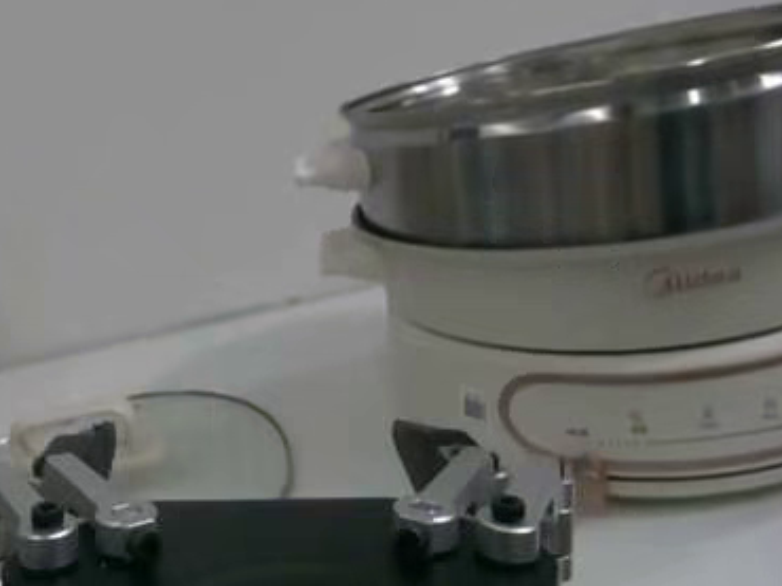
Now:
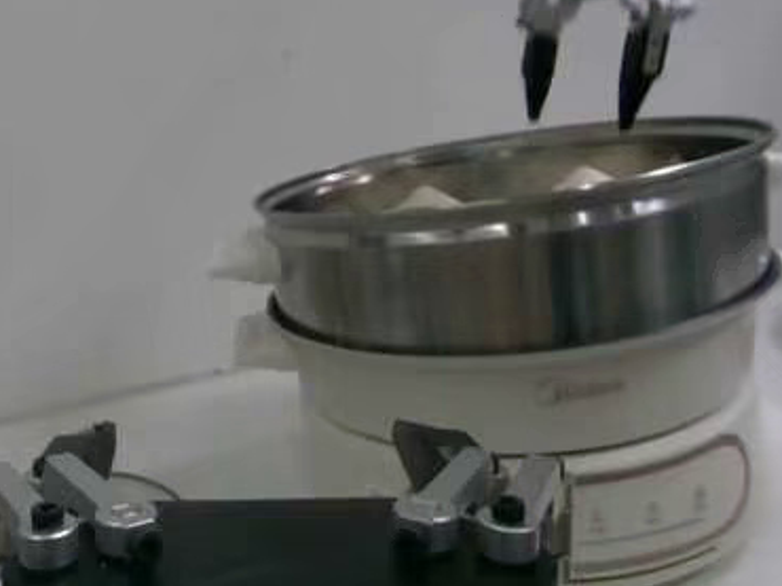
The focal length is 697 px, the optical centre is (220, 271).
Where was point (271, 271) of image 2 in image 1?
[358, 177]
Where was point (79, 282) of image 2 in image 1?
[157, 212]
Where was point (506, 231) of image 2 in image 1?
[610, 114]
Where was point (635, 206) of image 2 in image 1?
[755, 80]
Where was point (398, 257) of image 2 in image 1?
[491, 149]
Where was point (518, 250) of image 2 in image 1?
[623, 134]
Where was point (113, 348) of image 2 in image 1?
[192, 277]
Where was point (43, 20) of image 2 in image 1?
out of view
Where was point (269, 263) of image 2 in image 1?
[356, 169]
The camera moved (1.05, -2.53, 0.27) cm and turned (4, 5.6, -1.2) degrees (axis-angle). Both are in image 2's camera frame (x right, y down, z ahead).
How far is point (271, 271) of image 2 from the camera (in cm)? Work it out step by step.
Same point in image 1: (358, 177)
Lens distortion: small
Corrected for the turn = (358, 177) rotated by (-4, -5.6, 1.2) degrees = (289, 229)
Disparity in y = 229 - 271 = -42 px
Pixels from centre = 229 - 271 = -42 px
Depth = (focal length * move down - pixels from centre * move ahead) / disparity = (697 * (-2.53) - (-42) * 0.27) / (-42) = (-1763.41 - (-11.34)) / (-42) = -1752.07 / (-42) = 41.7 cm
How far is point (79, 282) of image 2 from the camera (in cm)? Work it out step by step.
Same point in image 1: (157, 212)
Lens distortion: small
Corrected for the turn = (157, 212) rotated by (-4, -5.6, 1.2) degrees = (89, 258)
Disparity in y = 258 - 282 = -24 px
Pixels from centre = 258 - 271 = -13 px
Depth = (focal length * move down - pixels from centre * move ahead) / disparity = (697 * (-2.53) - (-13) * 0.27) / (-24) = (-1763.41 - (-3.51)) / (-24) = -1759.9 / (-24) = 73.3 cm
